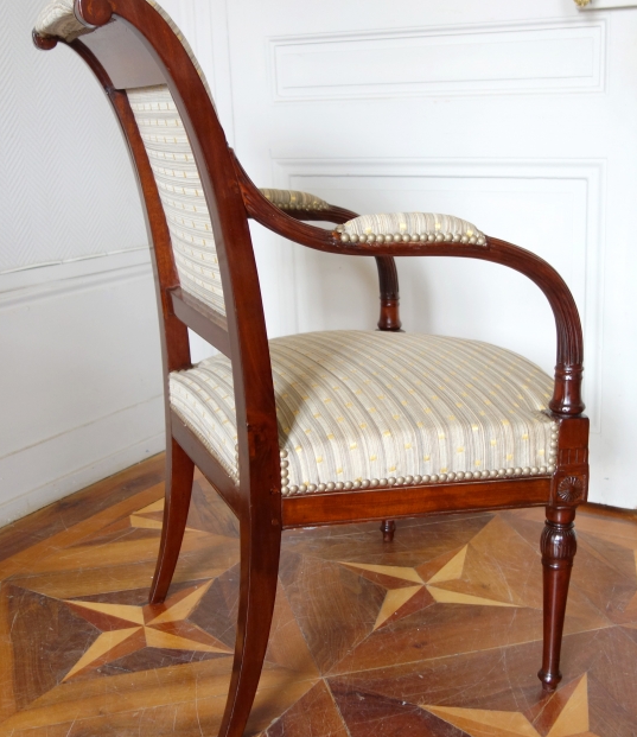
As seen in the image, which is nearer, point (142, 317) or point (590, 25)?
point (590, 25)

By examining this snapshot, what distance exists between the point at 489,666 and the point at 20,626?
2.72 ft

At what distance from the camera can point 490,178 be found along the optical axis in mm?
1962

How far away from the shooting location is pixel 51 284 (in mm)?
2138

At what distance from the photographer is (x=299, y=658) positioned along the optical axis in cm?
148

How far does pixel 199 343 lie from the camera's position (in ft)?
8.40

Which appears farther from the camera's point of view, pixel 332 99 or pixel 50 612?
pixel 332 99

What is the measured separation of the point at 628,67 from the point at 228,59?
976 millimetres

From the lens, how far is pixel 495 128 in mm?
1924

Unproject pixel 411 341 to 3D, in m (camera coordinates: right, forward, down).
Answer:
(0.15, 1.48, -0.05)

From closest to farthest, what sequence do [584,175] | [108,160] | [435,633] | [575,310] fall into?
[575,310] < [435,633] < [584,175] < [108,160]

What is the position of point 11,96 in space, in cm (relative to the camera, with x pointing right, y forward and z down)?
(-69, 200, -61)

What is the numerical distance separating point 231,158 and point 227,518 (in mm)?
1155

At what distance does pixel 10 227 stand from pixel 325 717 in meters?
1.30

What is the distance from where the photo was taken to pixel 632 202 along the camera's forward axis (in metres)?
1.81

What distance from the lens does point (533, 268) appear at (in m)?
1.20

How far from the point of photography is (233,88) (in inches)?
88.1

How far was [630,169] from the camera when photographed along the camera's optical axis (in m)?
1.80

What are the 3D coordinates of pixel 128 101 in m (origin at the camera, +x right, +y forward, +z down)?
(-0.28, 1.31, -0.39)

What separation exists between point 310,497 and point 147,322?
1396 millimetres

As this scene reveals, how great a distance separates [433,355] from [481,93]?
0.80m

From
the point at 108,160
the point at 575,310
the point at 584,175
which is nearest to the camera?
the point at 575,310

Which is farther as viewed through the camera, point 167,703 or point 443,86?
point 443,86
